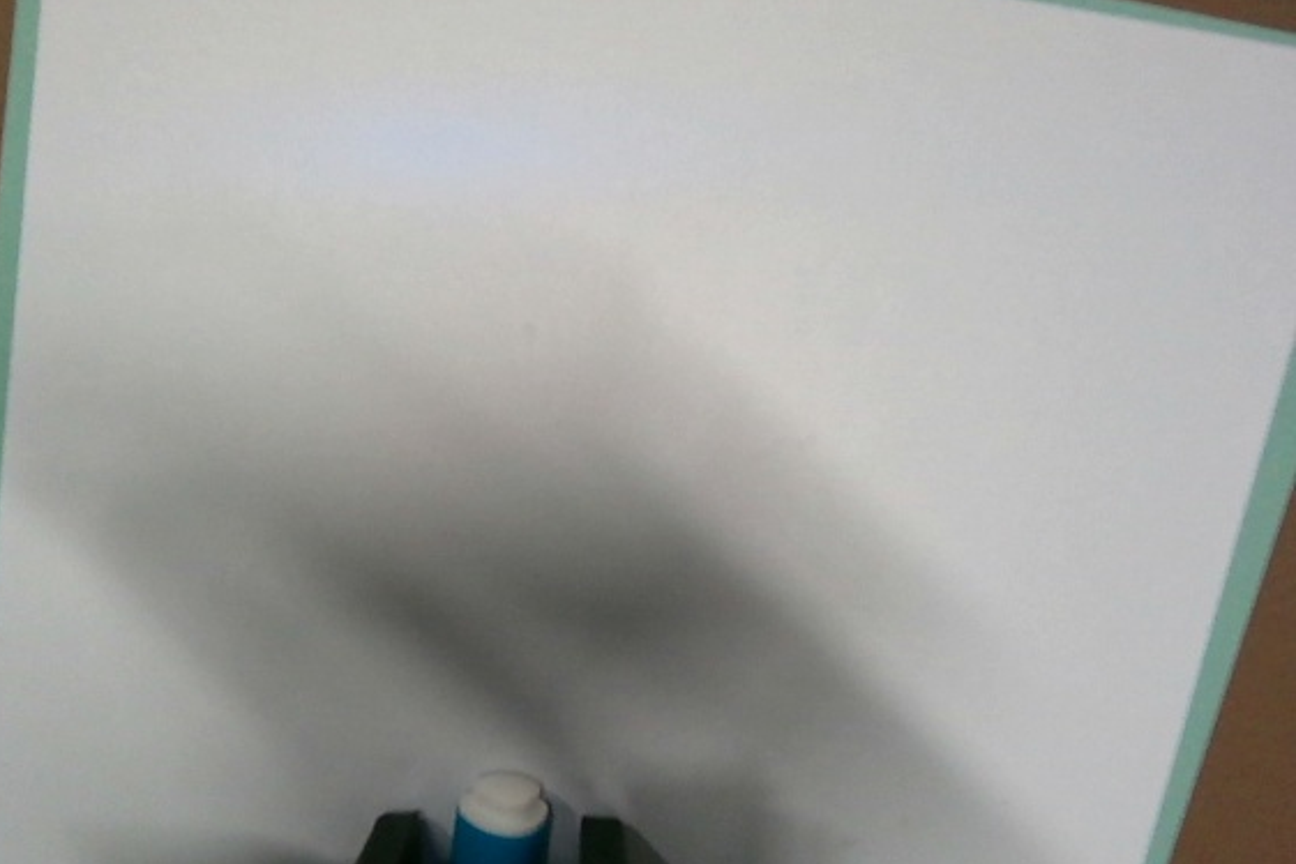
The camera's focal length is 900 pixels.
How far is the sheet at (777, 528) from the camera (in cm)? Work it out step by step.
Actual size ≈ 21.2 cm
Endpoints: (2, 472), (1228, 561)
Apparent size = sqrt((1228 - 2)^2 + (561 - 472)^2) = 1229 px
Depth = focal length * actual size / apparent size = 900 * 21.2 / 1229 = 15.5 cm
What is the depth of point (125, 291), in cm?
15.0
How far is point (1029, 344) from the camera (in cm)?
14.7
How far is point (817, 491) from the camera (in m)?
0.151
